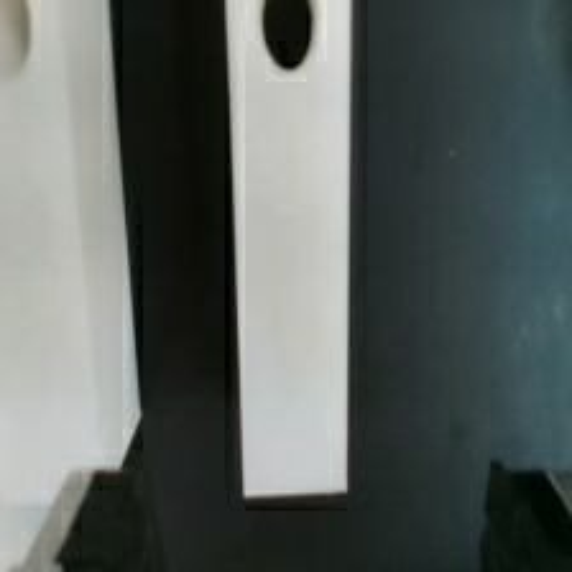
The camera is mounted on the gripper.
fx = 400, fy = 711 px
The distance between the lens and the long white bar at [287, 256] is 109 mm.
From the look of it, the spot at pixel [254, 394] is 114 mm from the camera.
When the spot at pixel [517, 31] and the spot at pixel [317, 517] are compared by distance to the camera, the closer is the spot at pixel [517, 31].
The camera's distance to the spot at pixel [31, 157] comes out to 108 mm.
